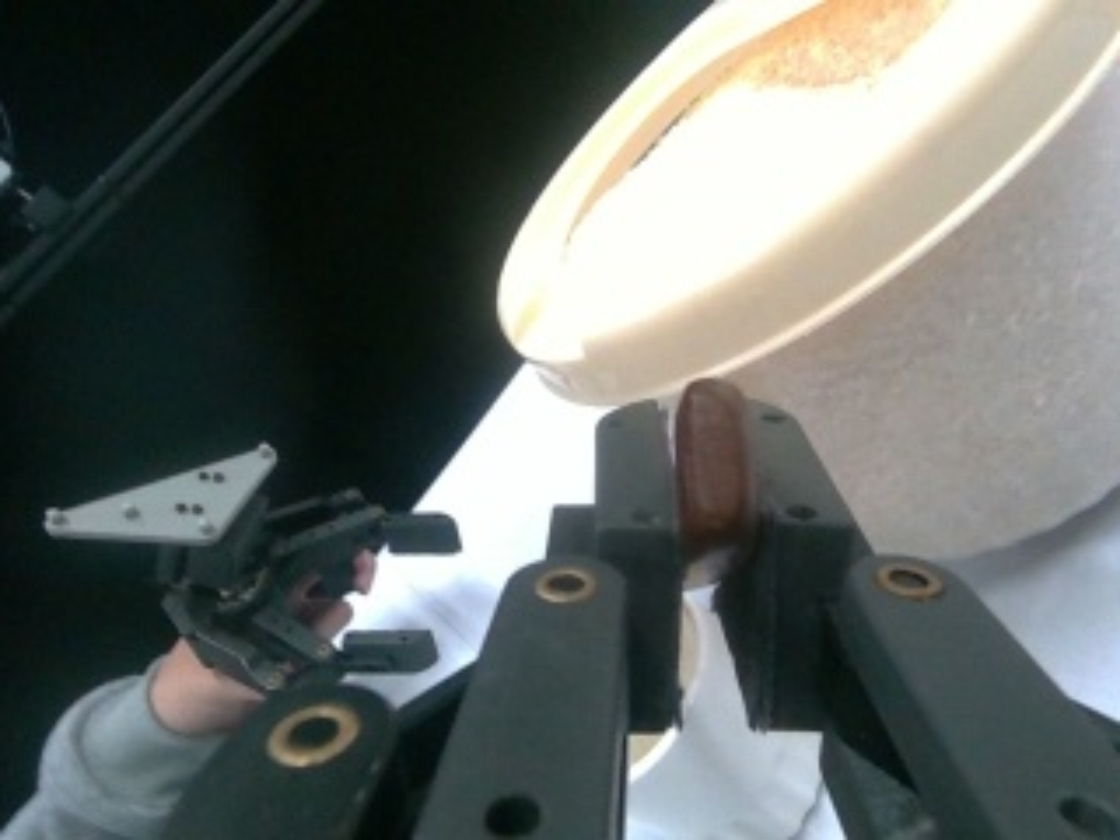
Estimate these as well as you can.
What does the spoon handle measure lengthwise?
2.4 centimeters
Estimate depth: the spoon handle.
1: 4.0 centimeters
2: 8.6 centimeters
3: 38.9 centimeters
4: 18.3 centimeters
2
